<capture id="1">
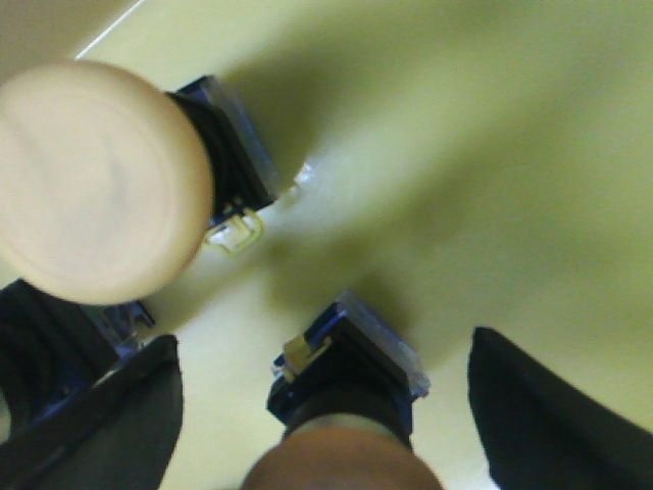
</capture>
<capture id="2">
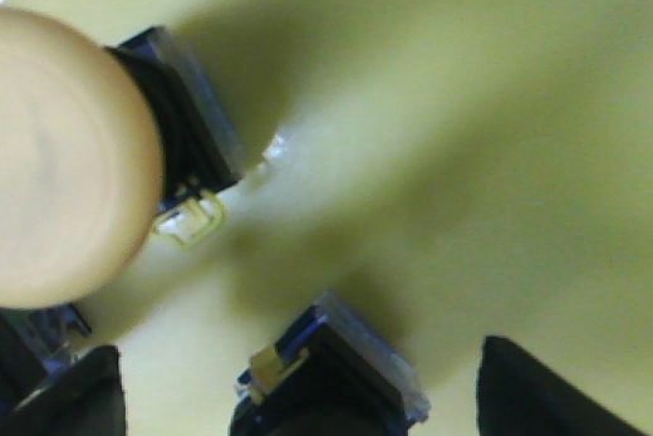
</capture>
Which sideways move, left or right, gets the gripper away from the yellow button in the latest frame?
Right

